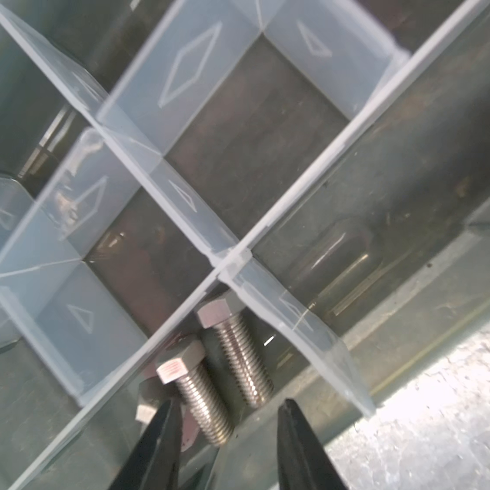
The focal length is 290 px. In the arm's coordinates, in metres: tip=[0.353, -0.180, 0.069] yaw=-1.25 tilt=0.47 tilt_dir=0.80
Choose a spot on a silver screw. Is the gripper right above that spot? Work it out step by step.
Silver screw: at (219, 312)
Spot straight below the gripper: (244, 366)
Offset right in the image: about -0.010 m
Offset up in the image: about 0.024 m
Image right, in the arm's axes = (cos(yaw), sin(yaw)) = (cos(-1.25), sin(-1.25)) = (0.315, -0.949)
Image up, in the arm's axes = (-sin(yaw), cos(yaw)) = (0.949, 0.315)
Move = offset right * image right + offset up * image up = -0.010 * (0.315, -0.949) + 0.024 * (0.949, 0.315) = (0.020, 0.017) m
Goal = tip + move = (0.353, -0.180) + (0.020, 0.017) = (0.373, -0.163) m
Length of the move = sqrt(0.020^2 + 0.017^2) = 0.026 m
Lined up (within 0.02 m)? 0.026 >= 0.02, so no
